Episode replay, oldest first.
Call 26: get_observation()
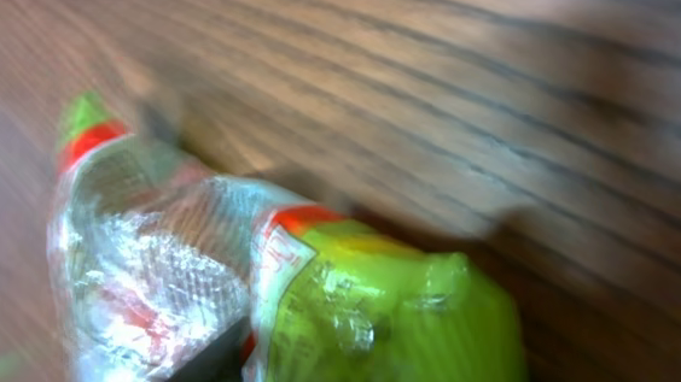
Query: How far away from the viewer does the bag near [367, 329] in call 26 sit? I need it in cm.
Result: 6.7 centimeters
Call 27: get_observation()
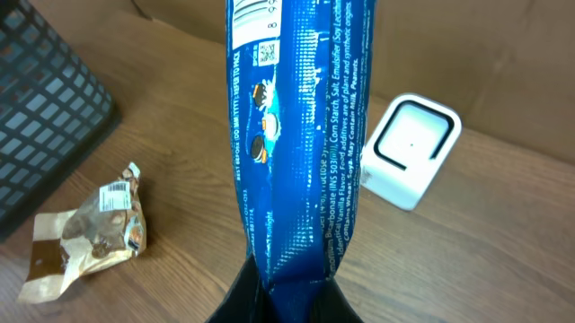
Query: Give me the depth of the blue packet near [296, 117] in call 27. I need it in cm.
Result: 6.5 centimeters
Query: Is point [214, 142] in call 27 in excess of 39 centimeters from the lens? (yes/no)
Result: yes
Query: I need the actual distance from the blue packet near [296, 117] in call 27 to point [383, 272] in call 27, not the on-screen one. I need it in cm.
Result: 35.9 centimeters
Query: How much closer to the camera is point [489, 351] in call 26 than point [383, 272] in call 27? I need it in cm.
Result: 30.1 centimeters
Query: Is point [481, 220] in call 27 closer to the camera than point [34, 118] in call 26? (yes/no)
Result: no
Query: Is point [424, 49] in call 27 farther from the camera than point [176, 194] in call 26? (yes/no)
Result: yes
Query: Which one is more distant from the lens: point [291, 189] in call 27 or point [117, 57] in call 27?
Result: point [117, 57] in call 27
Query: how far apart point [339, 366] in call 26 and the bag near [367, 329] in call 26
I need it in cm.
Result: 0.8 centimeters
